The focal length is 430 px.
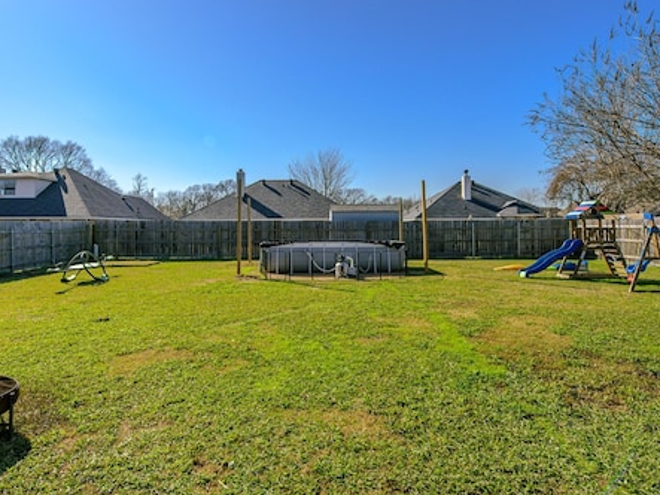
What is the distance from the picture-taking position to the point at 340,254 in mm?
11760

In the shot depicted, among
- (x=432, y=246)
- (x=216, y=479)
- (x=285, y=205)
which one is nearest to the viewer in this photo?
(x=216, y=479)

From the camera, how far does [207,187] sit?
143 ft

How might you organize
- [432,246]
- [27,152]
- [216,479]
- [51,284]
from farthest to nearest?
1. [27,152]
2. [432,246]
3. [51,284]
4. [216,479]

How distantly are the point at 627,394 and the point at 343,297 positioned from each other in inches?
200

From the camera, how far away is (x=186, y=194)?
43.6 meters

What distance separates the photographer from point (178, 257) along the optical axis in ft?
56.8

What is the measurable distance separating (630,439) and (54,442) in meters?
3.65

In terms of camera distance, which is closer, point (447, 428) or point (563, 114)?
point (447, 428)

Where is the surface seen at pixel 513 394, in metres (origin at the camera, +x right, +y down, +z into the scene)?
(1.46, 1.18, 3.45)

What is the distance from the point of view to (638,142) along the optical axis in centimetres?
437

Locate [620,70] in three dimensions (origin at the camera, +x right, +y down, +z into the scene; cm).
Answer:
(287, -174, 442)

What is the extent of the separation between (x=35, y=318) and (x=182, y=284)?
3864 mm

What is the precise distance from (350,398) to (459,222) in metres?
14.9

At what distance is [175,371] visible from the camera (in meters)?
3.95

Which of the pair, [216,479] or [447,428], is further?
[447,428]

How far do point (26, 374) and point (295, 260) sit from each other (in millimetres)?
8134

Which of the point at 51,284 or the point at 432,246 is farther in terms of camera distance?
the point at 432,246

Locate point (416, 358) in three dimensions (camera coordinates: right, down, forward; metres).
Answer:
(0.86, 1.12, 4.34)

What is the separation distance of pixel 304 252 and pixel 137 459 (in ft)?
30.5

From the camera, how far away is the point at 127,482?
2235 millimetres

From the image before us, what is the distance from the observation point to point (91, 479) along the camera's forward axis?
2264 millimetres

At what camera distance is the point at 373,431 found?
2.82 metres
